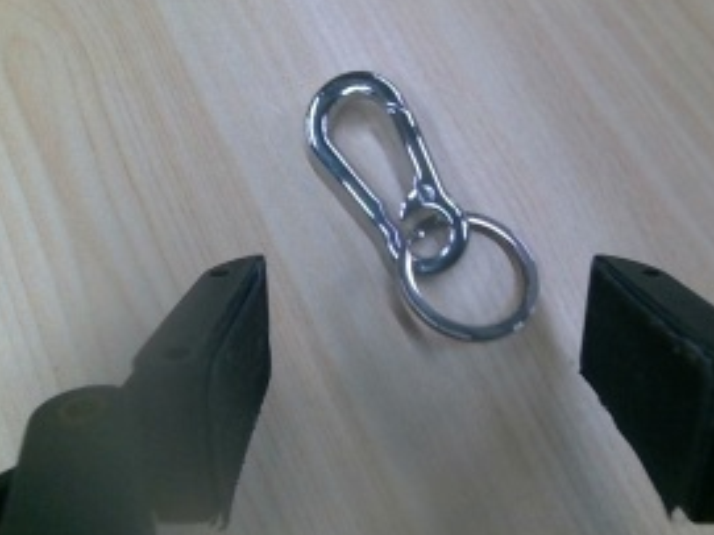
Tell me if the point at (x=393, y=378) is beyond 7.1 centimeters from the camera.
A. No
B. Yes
B. Yes
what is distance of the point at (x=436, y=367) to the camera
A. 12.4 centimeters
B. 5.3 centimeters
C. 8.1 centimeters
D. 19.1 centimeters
A. 12.4 centimeters
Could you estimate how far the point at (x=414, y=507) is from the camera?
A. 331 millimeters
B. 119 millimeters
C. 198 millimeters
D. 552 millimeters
B. 119 millimeters
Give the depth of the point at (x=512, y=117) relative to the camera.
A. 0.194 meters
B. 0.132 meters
B. 0.132 meters
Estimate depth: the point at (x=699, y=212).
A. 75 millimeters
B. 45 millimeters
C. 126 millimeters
C. 126 millimeters
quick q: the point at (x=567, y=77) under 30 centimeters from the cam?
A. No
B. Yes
B. Yes
